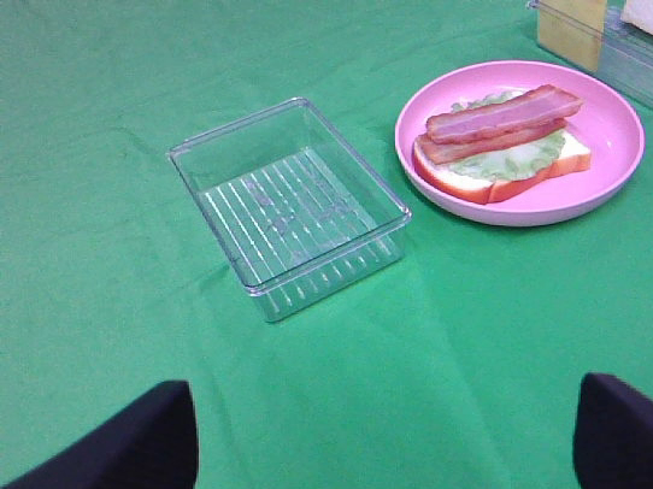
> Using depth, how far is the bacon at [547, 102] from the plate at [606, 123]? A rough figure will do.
59 mm
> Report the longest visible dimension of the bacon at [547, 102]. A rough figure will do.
135 mm
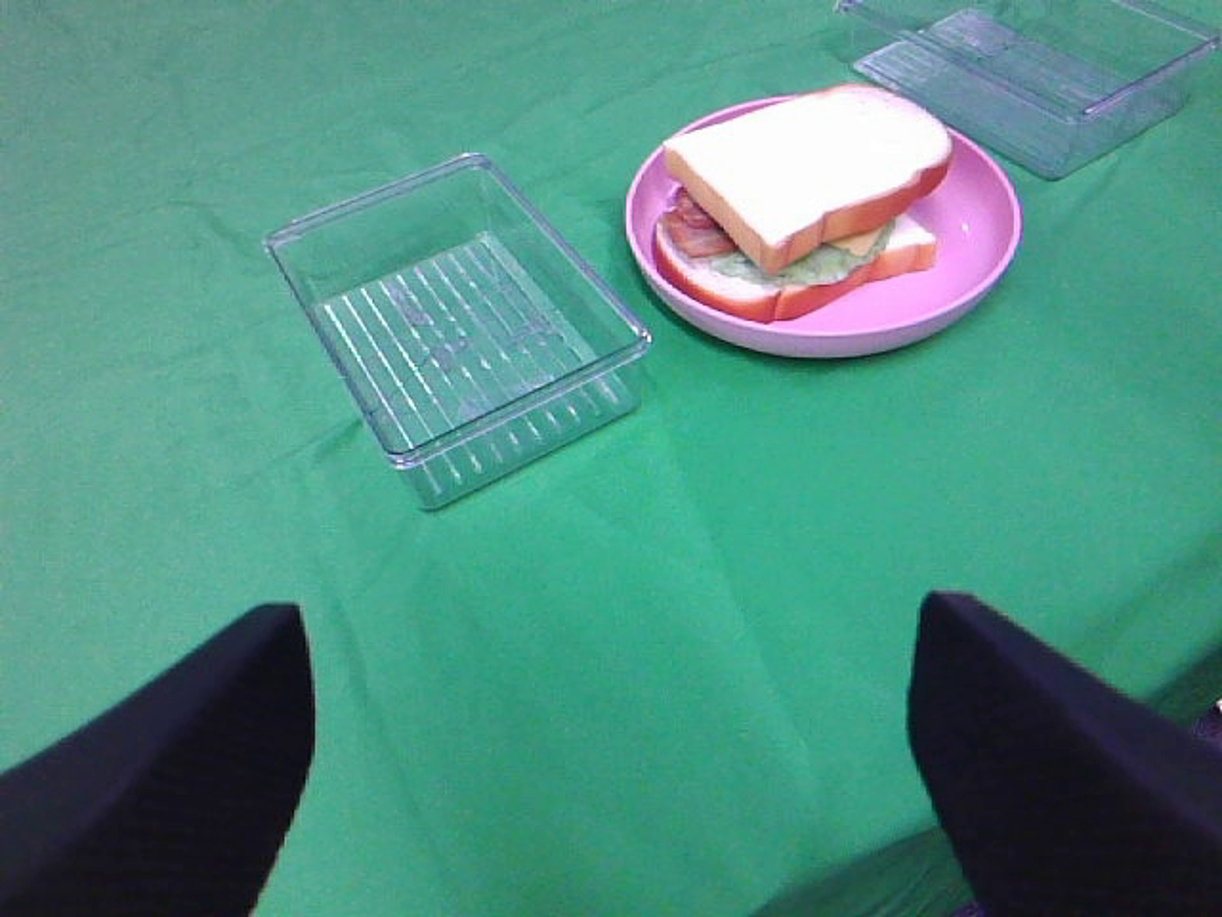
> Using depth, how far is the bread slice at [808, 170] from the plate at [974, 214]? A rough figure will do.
107 mm
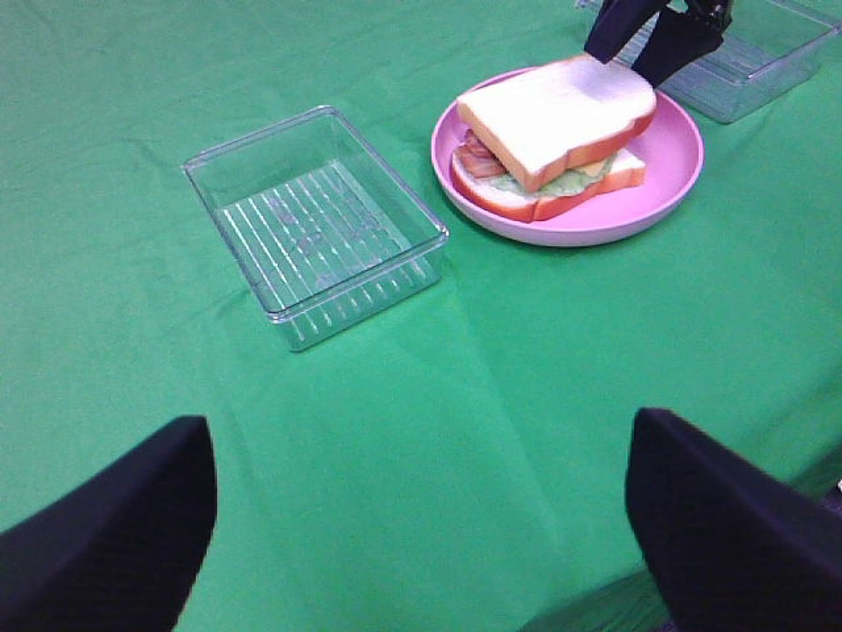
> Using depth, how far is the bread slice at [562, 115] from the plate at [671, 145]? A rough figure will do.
104 mm
